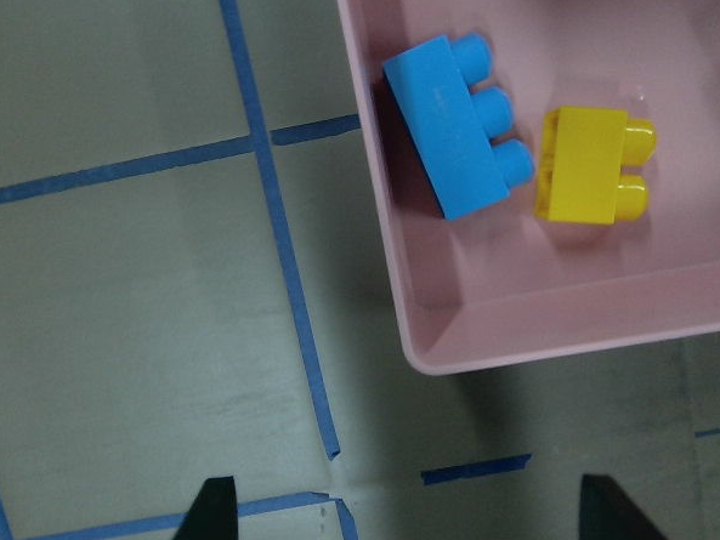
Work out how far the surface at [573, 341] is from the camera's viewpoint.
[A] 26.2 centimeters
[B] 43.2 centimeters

A

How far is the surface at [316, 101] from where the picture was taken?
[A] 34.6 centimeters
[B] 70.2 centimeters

A

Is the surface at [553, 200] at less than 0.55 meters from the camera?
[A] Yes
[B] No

A

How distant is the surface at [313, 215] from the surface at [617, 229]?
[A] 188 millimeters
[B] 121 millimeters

A

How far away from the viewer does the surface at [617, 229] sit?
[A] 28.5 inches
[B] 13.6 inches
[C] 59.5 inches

B

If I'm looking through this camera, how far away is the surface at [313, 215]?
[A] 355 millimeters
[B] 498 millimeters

A

